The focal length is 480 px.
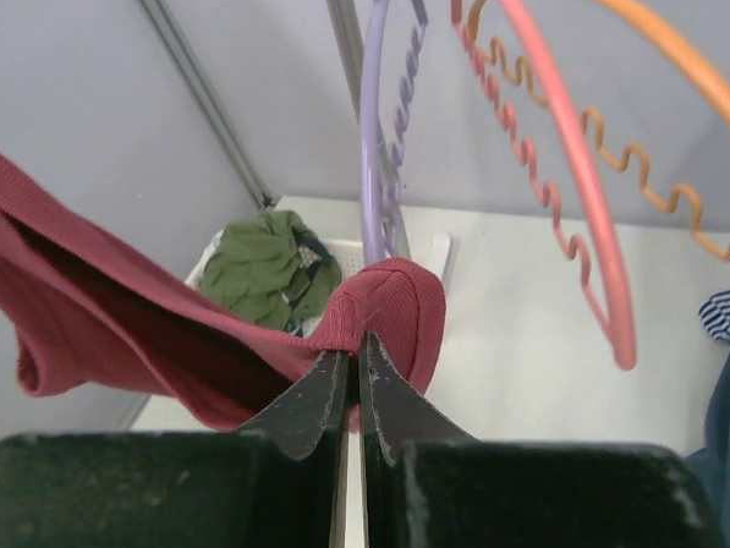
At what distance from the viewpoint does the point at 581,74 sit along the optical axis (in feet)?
1.999

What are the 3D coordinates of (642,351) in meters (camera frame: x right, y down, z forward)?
(0.359, 0.101, 0.613)

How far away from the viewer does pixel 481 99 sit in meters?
0.689

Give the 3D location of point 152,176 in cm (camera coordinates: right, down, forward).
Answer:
(-35.8, -16.4, 80.4)

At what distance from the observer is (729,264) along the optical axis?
65.9cm

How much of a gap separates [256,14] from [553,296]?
0.608 meters

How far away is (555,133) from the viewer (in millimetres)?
687

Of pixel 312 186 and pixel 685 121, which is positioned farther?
pixel 312 186

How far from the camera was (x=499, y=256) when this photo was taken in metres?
0.773

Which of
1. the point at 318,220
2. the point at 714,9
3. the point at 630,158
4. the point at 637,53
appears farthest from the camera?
the point at 318,220

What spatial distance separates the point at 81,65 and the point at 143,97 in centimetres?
10.6

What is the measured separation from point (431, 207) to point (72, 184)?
1.902 ft

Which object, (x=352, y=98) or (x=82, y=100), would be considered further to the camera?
(x=82, y=100)

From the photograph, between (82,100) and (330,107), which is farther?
(330,107)

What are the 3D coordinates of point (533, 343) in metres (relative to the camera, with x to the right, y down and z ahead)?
(0.234, 0.096, 0.662)

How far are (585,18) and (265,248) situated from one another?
0.519m

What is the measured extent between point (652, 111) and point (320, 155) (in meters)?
0.538

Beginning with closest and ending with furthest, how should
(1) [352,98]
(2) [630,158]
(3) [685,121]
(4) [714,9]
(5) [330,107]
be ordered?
1. (1) [352,98]
2. (4) [714,9]
3. (3) [685,121]
4. (2) [630,158]
5. (5) [330,107]

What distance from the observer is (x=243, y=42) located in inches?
29.87

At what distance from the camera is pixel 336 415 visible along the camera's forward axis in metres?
0.086

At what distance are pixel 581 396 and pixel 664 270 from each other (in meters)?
0.238

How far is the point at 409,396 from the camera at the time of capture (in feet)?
0.308

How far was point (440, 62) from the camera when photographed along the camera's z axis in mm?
666
